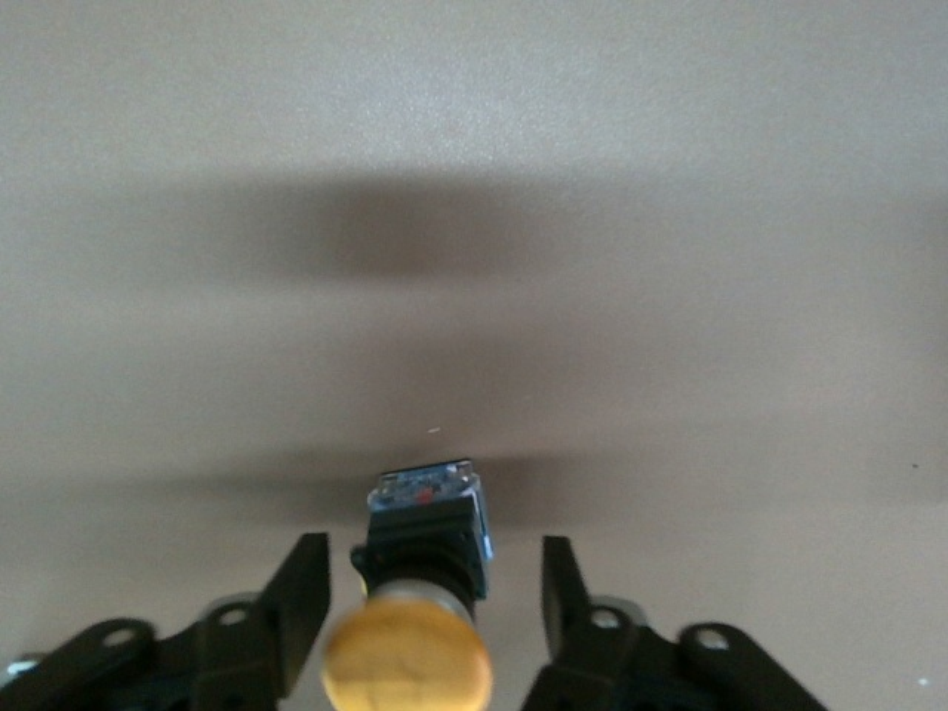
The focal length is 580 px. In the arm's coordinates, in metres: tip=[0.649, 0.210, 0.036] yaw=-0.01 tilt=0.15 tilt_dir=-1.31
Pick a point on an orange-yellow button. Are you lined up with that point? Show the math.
Orange-yellow button: pixel (403, 655)
Going straight down, the gripper lands at: (440, 566)
Gap right in the picture ≈ -0.007 m
Gap up in the picture ≈ 0.006 m (as if seen from straight overhead; perspective puts the point's pixel below the landing spot)
Picture right, in the arm's axes = (cos(yaw), sin(yaw)) = (cos(-0.01), sin(-0.01)) = (1.000, -0.010)
Picture up, in the arm's axes = (-sin(yaw), cos(yaw)) = (0.010, 1.000)
Move = gap right · picture right + gap up · picture up = -0.007 · (1.000, -0.010) + 0.006 · (0.010, 1.000) = (-0.007, 0.006) m
Target = tip + move = (0.649, 0.210) + (-0.007, 0.006) = (0.642, 0.216) m
Length of the move = √((-0.007)² + 0.006²) = 0.009 m
Lined up (within 0.02 m)? 0.009 < 0.02, so yes
